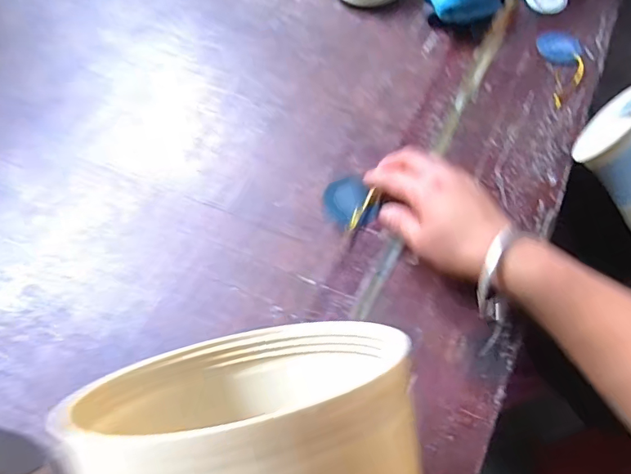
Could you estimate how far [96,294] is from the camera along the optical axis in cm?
42.6

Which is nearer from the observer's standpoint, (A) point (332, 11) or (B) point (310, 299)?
(B) point (310, 299)

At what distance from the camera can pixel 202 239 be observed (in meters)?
0.442

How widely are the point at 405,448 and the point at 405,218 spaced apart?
210 mm

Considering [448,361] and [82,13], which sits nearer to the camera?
[448,361]

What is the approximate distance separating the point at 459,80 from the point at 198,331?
37.4 centimetres

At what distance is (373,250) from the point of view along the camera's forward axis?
0.418m

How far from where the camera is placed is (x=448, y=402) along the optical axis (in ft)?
1.121

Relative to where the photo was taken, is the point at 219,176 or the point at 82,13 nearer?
the point at 219,176

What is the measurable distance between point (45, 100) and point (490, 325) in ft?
1.691

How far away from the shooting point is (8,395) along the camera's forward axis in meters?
0.390

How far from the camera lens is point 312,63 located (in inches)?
21.27

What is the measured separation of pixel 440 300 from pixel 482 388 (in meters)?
0.080

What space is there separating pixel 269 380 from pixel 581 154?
0.362m

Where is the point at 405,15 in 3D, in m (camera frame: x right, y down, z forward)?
(0.113, -0.270, 0.586)

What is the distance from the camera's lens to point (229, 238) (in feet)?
1.448

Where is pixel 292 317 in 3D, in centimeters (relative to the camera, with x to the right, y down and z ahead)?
(-1.7, 6.6, 38.9)

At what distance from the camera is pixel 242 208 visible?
458 millimetres

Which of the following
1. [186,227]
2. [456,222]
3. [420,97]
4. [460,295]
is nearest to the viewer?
[456,222]

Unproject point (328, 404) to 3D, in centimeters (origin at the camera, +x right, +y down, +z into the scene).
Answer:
(0.5, 5.5, 15.2)

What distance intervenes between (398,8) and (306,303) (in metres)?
0.406

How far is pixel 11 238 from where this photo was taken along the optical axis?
46.5cm

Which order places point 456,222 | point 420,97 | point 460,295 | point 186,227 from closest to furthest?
point 456,222, point 460,295, point 186,227, point 420,97
